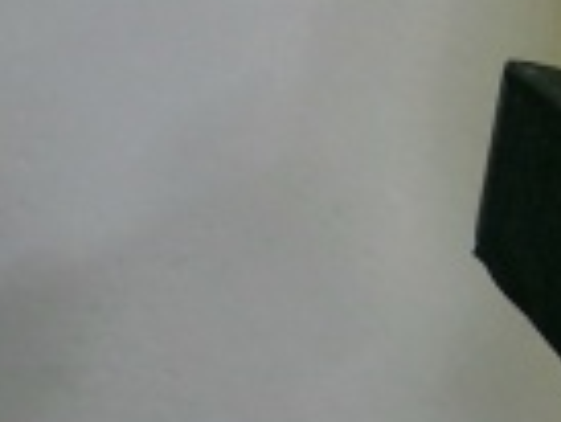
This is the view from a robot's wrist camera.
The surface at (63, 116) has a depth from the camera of 15cm.
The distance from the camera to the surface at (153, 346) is 14cm.
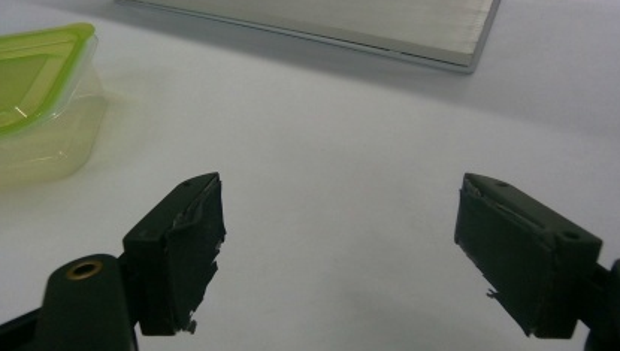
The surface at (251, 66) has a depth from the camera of 26cm.
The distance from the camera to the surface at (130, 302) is 7cm.
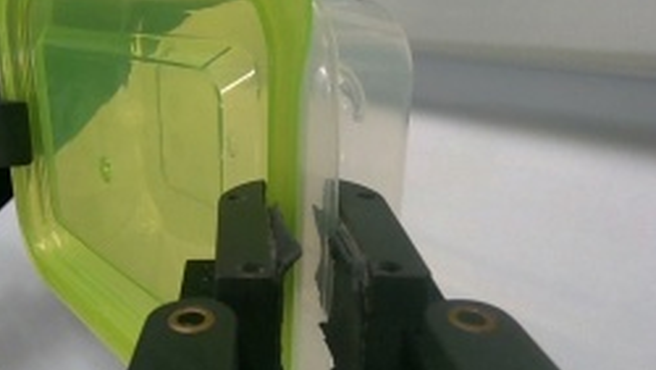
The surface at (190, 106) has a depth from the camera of 16cm.
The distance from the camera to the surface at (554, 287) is 22cm.
